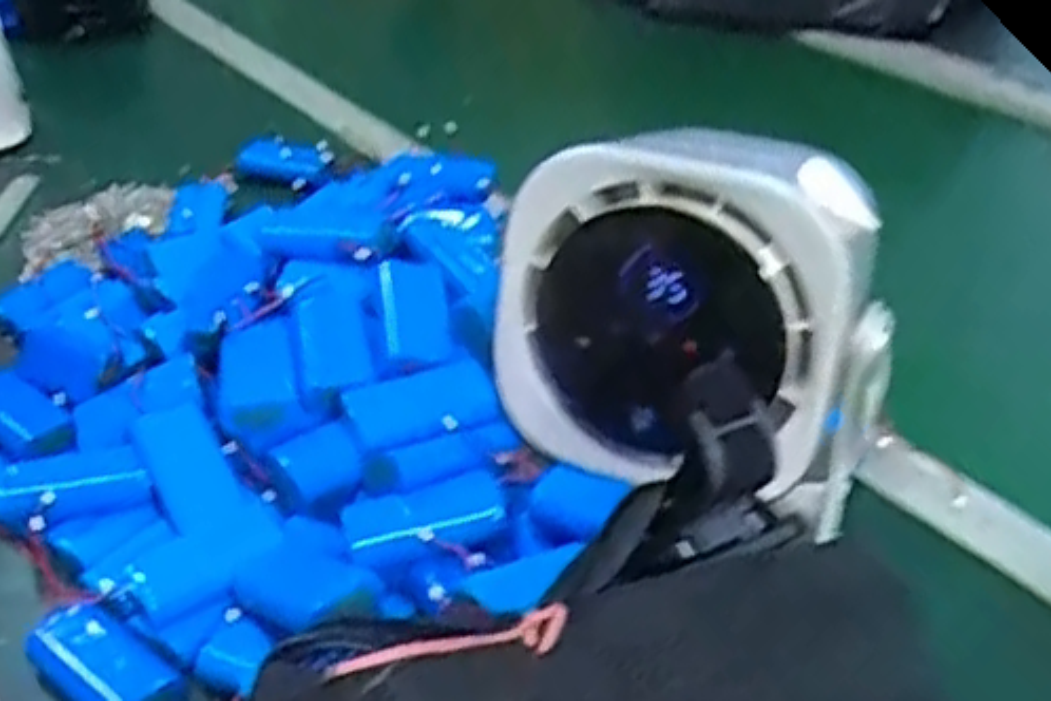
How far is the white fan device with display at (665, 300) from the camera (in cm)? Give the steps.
Edge pixels: (813, 147), (813, 539)
Physical size: about 16.1 cm
Apparent size = 539 - 147 = 392 px
Focal length: about 1220 px
Distance from the camera = focal length * physical size / apparent size = 1220 * 16.1 / 392 = 50.1 cm
